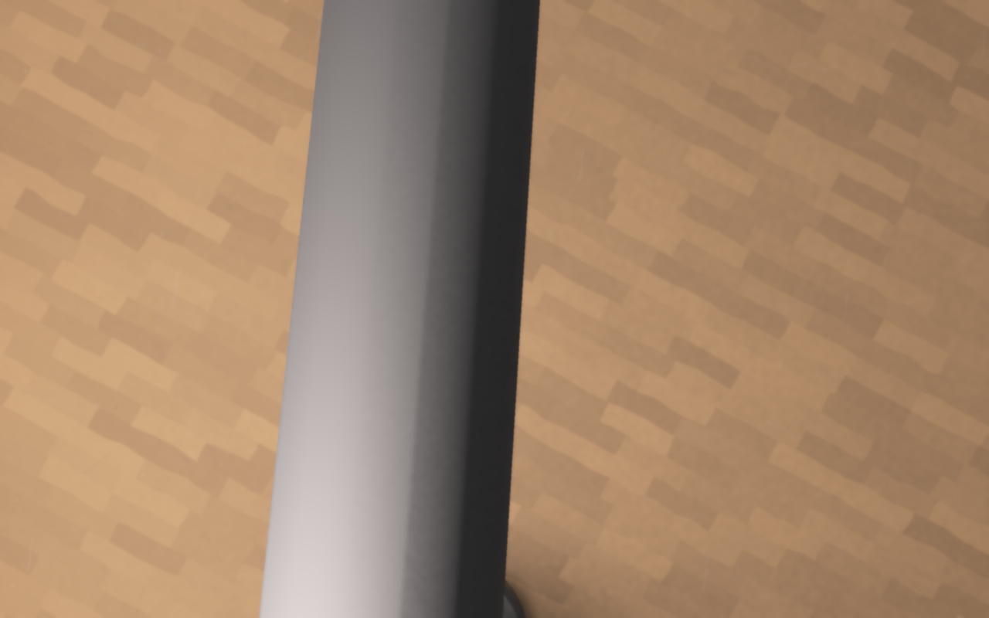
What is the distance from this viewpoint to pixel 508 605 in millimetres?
863

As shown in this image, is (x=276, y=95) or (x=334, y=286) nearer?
(x=334, y=286)

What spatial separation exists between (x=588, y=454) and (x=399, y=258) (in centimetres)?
57.2

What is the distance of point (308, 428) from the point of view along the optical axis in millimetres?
339

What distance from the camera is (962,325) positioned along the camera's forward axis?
90.5 centimetres

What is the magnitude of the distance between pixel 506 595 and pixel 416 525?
1.805ft

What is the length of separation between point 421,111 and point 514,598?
557 millimetres

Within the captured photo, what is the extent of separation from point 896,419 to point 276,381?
0.376m

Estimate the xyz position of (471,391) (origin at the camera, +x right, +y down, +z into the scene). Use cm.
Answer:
(-0.5, 1.9, 34.1)

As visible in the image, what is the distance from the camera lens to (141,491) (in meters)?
0.901

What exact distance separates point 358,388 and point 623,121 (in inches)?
23.65

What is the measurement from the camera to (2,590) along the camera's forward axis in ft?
2.945

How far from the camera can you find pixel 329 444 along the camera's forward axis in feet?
1.098

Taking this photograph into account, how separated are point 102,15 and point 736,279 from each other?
42.0 cm

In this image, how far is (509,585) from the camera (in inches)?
34.93

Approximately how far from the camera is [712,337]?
2.969 feet

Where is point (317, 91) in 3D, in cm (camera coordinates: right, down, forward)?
(-4.4, -5.5, 37.4)

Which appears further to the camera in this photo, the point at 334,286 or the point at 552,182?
the point at 552,182

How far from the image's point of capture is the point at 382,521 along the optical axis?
1.072 feet

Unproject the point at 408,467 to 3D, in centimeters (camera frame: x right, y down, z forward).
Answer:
(-1.9, 3.5, 33.0)
